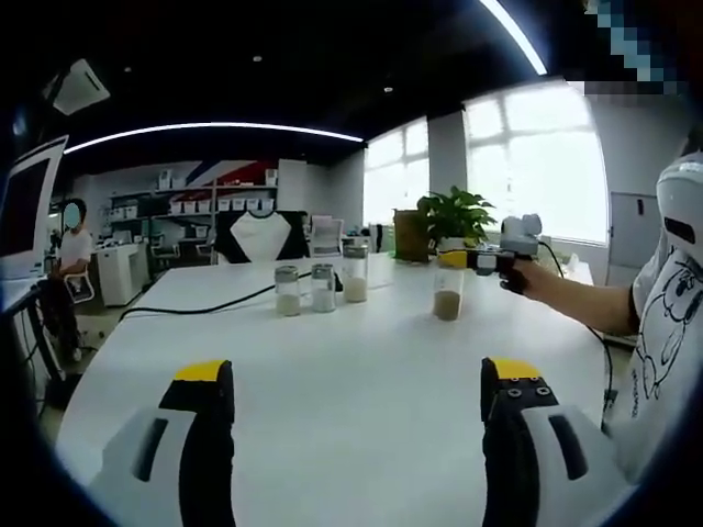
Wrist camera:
Q1. Find the depth of pixel <509, 170>. Answer in m.
A1. Around 2.05 m.

Q2. From the camera's point of view, is pixel <236, 171> more than 2.6 m away? True or false?
A2. True.

Q3. What's the z-distance of pixel <486, 138> from the camera, in m?
A3. Around 2.22 m.

Q4. what depth is pixel <439, 361> at
Answer in m.
A4. Around 0.27 m.

